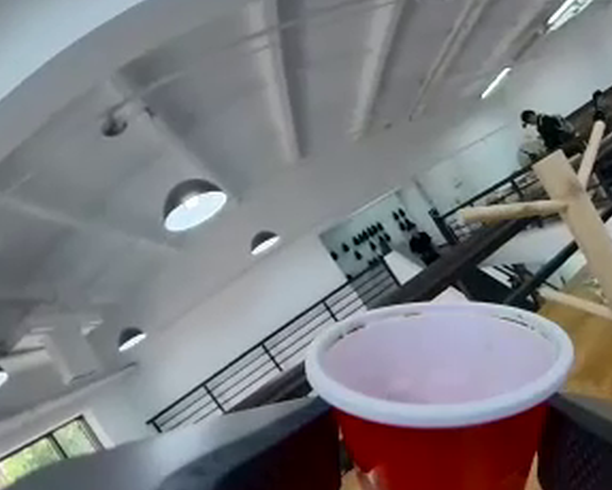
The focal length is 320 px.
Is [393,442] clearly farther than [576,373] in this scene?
No

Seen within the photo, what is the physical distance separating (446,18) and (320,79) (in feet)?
6.663

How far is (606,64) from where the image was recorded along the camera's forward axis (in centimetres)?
352.7

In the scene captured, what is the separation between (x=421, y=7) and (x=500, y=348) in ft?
15.333

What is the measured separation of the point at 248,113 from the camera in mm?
4375

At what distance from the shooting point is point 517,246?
4.063 metres

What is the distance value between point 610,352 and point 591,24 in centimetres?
673.1

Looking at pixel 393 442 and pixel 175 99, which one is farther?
pixel 175 99

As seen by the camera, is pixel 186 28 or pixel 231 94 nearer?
pixel 186 28

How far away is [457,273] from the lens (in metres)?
0.789

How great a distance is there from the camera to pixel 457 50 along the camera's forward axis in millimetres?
4430

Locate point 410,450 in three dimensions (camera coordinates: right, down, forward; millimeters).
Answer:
(20, 48, 63)

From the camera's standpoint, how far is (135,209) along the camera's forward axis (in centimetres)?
466.2

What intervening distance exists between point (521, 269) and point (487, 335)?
5616 millimetres

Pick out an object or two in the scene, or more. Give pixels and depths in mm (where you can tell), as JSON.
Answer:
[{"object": "mug tree", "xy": [606, 269], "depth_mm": 131}, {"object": "red cup", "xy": [444, 431]}]

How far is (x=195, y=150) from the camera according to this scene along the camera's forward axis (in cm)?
443.7

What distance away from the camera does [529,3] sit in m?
3.565

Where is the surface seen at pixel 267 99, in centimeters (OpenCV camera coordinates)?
(-59.2, -193.0, 429.1)
